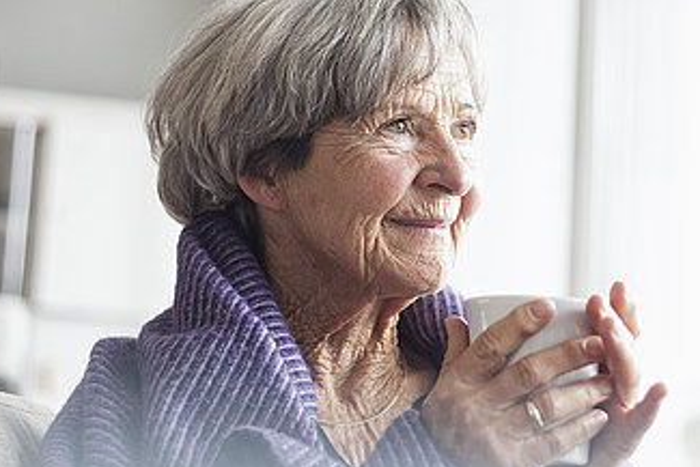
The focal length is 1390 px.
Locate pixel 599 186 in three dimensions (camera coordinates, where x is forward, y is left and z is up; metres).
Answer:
(3.16, -0.57, 0.11)

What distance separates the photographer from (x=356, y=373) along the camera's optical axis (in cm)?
117

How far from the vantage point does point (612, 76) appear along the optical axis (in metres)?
3.18

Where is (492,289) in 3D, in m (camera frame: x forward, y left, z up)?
(4.14, -0.43, -0.17)

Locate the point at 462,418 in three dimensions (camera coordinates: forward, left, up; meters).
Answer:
(0.93, -0.08, -0.12)

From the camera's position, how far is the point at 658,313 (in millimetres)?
2903

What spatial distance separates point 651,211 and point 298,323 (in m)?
1.98

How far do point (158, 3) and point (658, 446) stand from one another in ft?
9.35

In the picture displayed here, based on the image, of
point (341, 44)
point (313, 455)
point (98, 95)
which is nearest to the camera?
point (313, 455)

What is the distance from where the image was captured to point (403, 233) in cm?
111

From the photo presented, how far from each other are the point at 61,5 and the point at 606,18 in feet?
8.04

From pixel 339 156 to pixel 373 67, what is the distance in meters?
0.08

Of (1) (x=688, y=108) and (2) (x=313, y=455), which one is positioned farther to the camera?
(1) (x=688, y=108)

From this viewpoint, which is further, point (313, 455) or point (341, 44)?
point (341, 44)

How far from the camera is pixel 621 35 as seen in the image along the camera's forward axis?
3.16 m

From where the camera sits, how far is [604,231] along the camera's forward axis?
123 inches

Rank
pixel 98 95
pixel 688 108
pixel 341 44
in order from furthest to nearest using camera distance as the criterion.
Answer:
pixel 98 95
pixel 688 108
pixel 341 44

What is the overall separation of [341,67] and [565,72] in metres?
2.78

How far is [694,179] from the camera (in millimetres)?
3933

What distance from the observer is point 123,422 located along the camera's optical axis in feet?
3.19

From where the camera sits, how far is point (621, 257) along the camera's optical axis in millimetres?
3052

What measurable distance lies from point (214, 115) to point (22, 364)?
11.3 feet

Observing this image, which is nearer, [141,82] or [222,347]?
[222,347]
